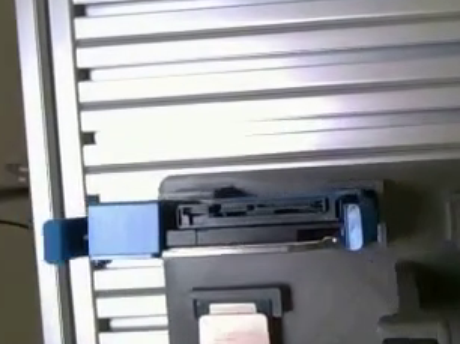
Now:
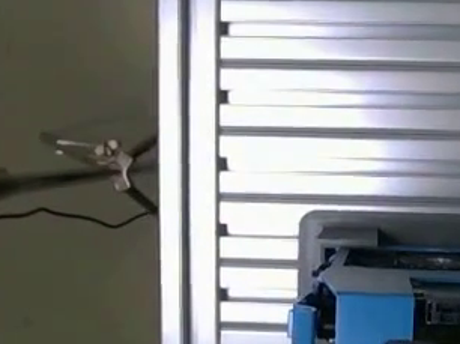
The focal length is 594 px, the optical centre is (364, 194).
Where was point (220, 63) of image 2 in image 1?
[76, 43]
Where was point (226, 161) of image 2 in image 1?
[93, 135]
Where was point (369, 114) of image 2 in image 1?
[221, 79]
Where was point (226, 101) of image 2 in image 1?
[86, 78]
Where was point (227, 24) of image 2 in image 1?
[82, 7]
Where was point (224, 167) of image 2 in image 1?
[90, 141]
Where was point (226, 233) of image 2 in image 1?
[97, 205]
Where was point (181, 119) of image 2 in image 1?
[45, 99]
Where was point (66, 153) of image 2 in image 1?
hidden
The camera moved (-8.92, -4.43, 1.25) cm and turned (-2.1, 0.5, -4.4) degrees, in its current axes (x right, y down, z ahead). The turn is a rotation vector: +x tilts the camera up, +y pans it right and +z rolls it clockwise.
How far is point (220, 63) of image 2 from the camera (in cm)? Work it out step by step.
In image 1: (76, 43)
Lens distortion: small
Corrected for the turn = (76, 43) rotated by (2.1, -0.5, 4.4) degrees = (80, -3)
Disparity in x = 80 - 220 = -140 px
Pixels from centre = 80 - 364 = -284 px
Depth = (focal length · move right - pixels from centre · move ahead) / disparity = (594 · (-8.92) - (-284) · 1.25) / (-140) = (-5298.48 - (-355)) / (-140) = -4943.48 / (-140) = 35.3 cm
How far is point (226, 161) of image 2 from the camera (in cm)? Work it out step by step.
In image 1: (93, 135)
Lens distortion: small
Corrected for the turn = (93, 135) rotated by (2.1, -0.5, 4.4) degrees = (92, 92)
Disparity in x = 92 - 226 = -134 px
Pixels from centre = 92 - 364 = -272 px
Depth = (focal length · move right - pixels from centre · move ahead) / disparity = (594 · (-8.92) - (-272) · 1.25) / (-134) = (-5298.48 - (-340)) / (-134) = -4958.48 / (-134) = 37.0 cm
